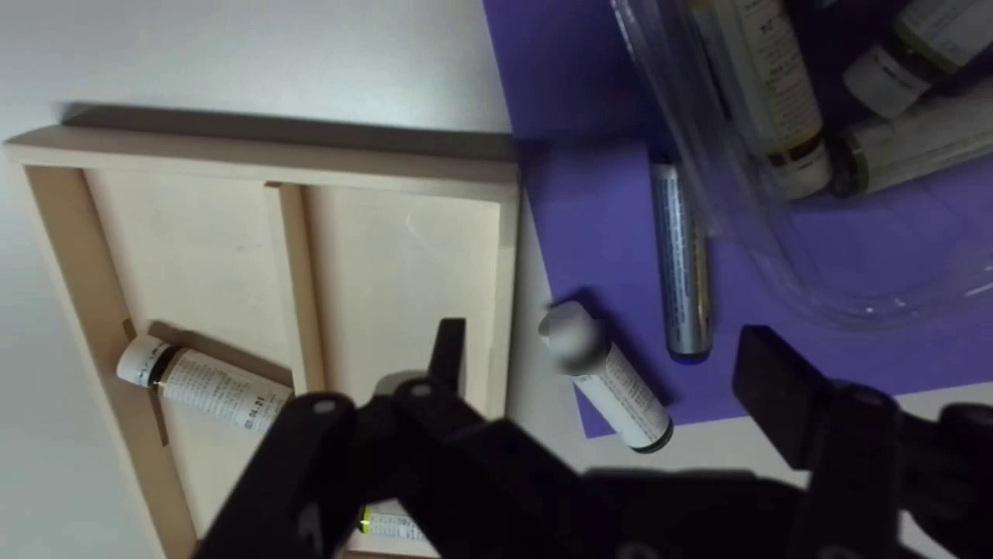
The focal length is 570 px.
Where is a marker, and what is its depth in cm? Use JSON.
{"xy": [685, 272], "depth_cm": 22.2}
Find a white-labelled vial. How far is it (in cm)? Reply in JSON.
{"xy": [624, 400], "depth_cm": 24.1}
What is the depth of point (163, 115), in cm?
21.5
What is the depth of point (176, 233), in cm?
23.8
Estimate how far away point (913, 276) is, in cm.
23.0
